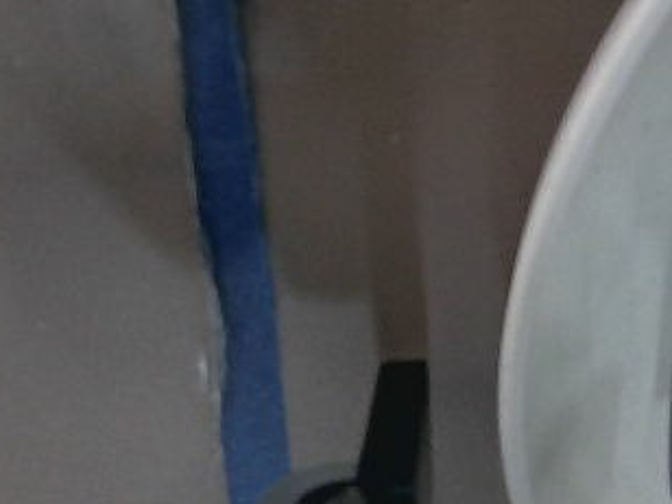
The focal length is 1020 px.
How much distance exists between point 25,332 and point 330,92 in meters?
0.056

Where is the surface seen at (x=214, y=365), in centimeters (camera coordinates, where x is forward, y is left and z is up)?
(16.0, 1.8, -1.7)

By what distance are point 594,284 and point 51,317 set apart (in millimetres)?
76

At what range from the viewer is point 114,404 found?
0.163 meters

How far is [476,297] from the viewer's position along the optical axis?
0.519ft

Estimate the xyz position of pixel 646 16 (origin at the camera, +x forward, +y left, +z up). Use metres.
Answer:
(0.113, -0.036, 0.027)

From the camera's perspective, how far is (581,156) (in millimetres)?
110

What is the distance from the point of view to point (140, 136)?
0.137m

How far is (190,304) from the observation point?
0.153 meters

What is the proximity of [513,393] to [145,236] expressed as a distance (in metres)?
0.056

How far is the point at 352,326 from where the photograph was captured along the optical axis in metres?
0.159

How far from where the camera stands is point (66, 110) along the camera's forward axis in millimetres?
134

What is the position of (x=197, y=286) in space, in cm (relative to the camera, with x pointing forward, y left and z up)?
(15.2, 2.0, -0.5)

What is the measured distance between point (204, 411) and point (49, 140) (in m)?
0.051

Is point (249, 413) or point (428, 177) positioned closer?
point (428, 177)

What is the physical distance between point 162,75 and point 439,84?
0.036 m

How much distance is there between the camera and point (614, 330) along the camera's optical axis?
146 millimetres

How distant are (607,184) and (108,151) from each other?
0.065 meters

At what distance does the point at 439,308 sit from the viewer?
15.9 cm
